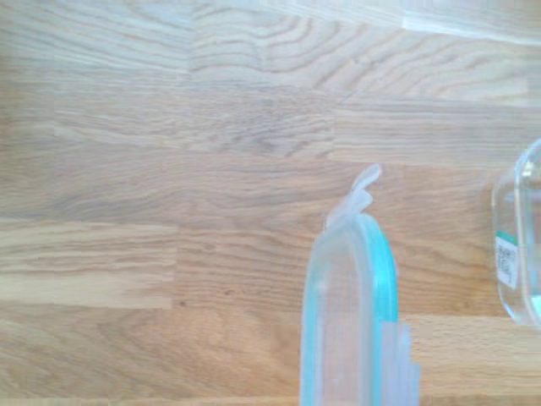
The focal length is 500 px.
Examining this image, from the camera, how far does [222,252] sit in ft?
1.044

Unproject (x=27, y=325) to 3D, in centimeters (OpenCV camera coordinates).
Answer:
(-14.2, 6.7, 29.0)

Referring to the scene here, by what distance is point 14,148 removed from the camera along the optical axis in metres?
0.304

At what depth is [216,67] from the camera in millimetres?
337

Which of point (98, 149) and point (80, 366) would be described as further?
point (98, 149)

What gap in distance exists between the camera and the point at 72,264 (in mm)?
300

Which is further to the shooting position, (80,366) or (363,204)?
(363,204)

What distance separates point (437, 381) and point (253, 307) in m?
0.130

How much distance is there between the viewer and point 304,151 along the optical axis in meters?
0.339

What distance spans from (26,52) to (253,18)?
14.6cm

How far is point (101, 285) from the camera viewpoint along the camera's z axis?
0.989ft

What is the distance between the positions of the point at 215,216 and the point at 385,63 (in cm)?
16.4

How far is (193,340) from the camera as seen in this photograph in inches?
12.06

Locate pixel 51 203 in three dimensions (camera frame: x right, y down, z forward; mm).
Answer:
(-134, -2, 303)

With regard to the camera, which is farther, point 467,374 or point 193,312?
point 467,374

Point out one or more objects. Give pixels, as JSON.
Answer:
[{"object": "lid", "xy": [354, 321]}]

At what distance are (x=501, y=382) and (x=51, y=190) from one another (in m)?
0.312

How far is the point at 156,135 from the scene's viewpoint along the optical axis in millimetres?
322
